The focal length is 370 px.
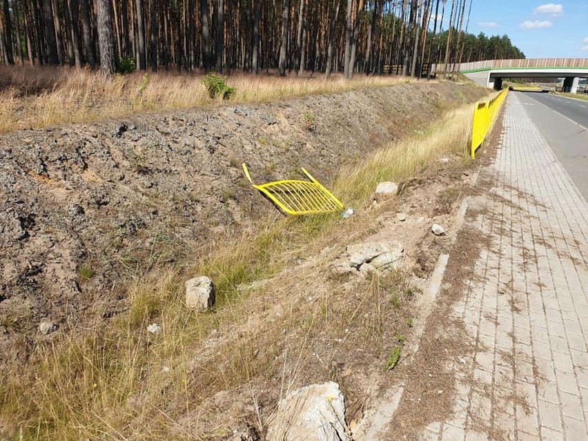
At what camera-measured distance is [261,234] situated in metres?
6.32

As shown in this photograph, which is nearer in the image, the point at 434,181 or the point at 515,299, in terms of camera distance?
the point at 515,299

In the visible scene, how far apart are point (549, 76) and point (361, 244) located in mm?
71598

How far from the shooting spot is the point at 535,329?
353 centimetres

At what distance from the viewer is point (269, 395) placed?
9.34ft

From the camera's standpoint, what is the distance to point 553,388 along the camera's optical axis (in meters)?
2.85

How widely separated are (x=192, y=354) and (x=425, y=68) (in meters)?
65.7

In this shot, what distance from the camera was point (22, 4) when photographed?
1179 inches

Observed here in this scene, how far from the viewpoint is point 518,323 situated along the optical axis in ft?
11.8

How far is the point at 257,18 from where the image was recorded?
65.1ft

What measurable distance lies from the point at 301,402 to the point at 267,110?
796 centimetres

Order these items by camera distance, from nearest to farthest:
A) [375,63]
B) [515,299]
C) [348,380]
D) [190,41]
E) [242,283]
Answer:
1. [348,380]
2. [515,299]
3. [242,283]
4. [190,41]
5. [375,63]

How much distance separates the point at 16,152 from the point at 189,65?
25535mm

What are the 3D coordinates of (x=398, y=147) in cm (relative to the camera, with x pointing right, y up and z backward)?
(323, 226, -1146)

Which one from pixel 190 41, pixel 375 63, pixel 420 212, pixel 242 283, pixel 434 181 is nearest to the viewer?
pixel 242 283

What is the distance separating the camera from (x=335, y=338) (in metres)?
3.41

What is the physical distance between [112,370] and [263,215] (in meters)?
3.76

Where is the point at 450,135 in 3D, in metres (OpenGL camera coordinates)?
(5.10, 2.77, -12.12)

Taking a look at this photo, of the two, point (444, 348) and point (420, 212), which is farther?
point (420, 212)

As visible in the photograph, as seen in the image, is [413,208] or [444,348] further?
[413,208]

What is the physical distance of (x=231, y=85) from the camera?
35.8ft

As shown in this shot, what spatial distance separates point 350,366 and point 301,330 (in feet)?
2.08

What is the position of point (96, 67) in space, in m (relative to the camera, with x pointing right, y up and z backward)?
(-6.31, 4.87, -11.85)
